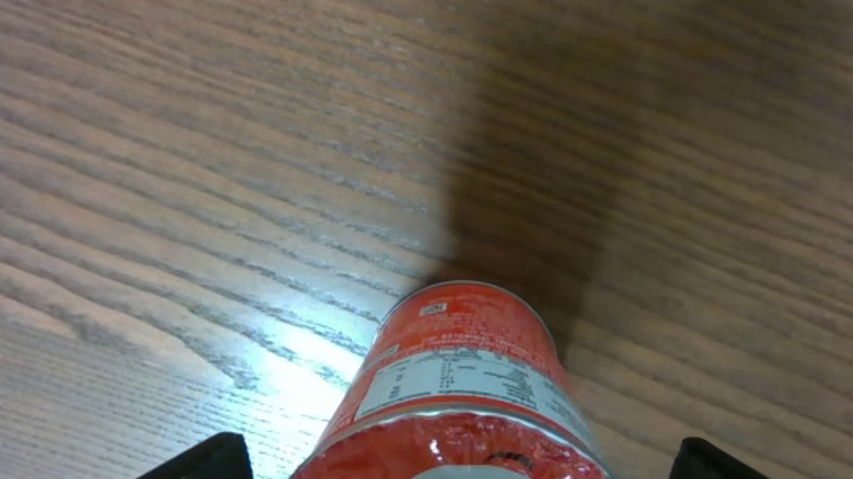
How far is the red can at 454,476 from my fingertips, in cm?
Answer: 1.6cm, roughly.
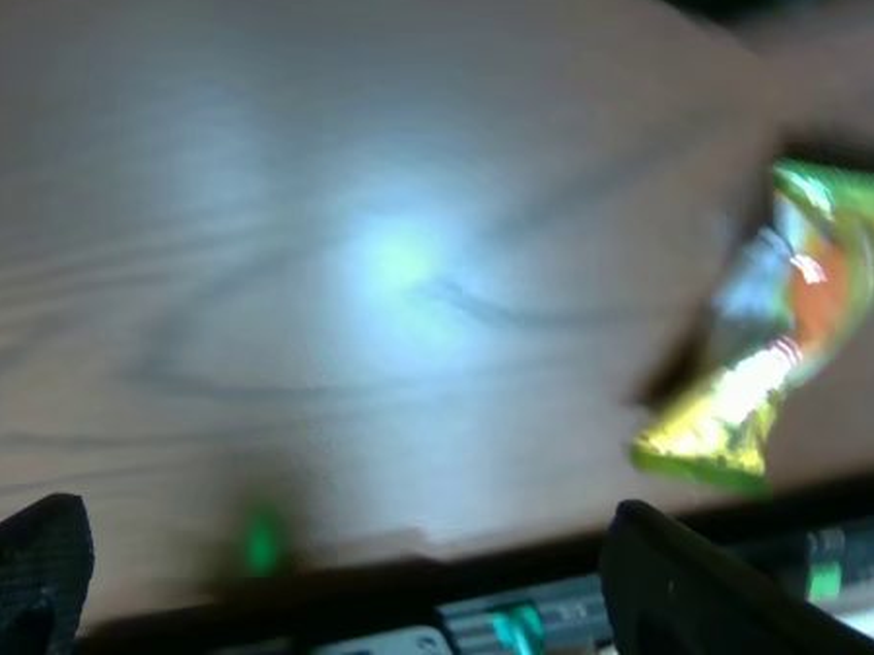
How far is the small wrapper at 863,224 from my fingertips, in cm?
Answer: 20.6cm, roughly.
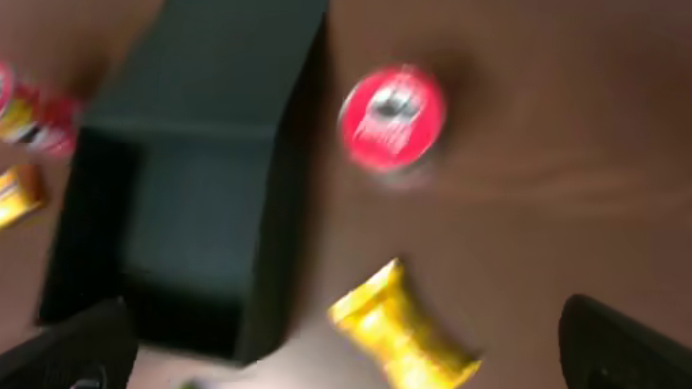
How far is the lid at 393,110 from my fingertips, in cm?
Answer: 23.5cm, roughly.
